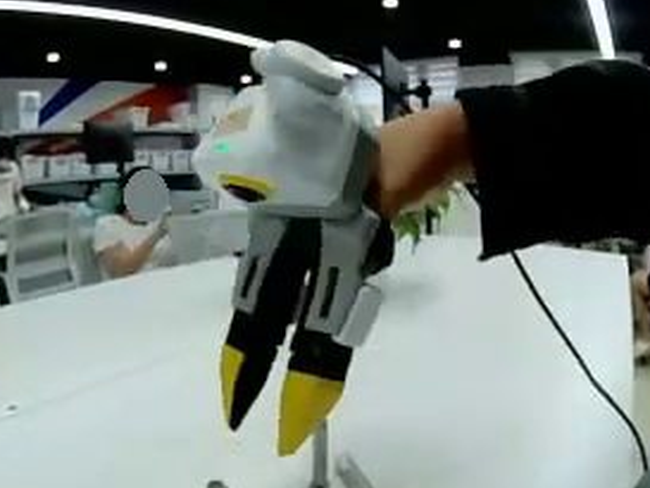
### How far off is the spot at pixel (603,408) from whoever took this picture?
roughly 473 millimeters

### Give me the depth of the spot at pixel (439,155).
roughly 281 millimeters

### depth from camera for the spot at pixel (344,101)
roughly 228 millimeters

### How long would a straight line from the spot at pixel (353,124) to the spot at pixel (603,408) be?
roughly 443 millimeters

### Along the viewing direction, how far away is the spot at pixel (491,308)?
roughly 924 millimeters

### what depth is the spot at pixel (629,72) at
roughly 263 millimeters

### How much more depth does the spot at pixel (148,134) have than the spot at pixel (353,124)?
roughly 5962 millimeters

